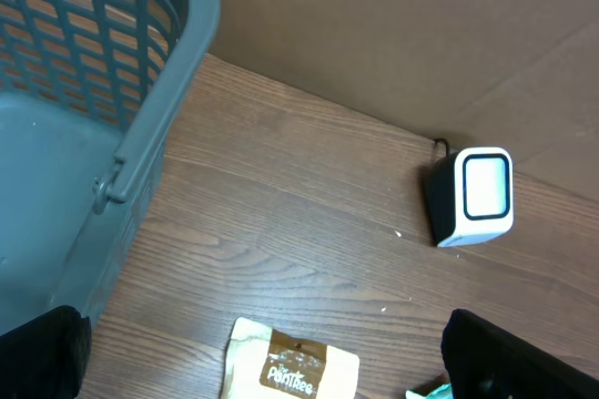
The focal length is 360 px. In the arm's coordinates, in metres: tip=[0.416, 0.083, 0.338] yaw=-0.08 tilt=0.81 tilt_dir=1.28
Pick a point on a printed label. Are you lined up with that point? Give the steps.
Printed label: at (294, 365)
Going straight down, the gripper lands at: (192, 324)
Error right in the image: about 0.115 m
Error up in the image: about -0.043 m
Image right, in the arm's axes = (cos(yaw), sin(yaw)) = (cos(-0.08), sin(-0.08)) = (0.997, -0.080)
Image up, in the arm's axes = (-sin(yaw), cos(yaw)) = (0.080, 0.997)
Move = error right * image right + error up * image up = 0.115 * (0.997, -0.080) + (-0.043) * (0.080, 0.997) = (0.111, -0.052) m
New position = tip + move = (0.416, 0.083) + (0.111, -0.052) = (0.527, 0.031) m
Distance to move = sqrt(0.111^2 + (-0.052)^2) = 0.123 m
Lined up (within 0.02 m)? 0.123 >= 0.02, so no
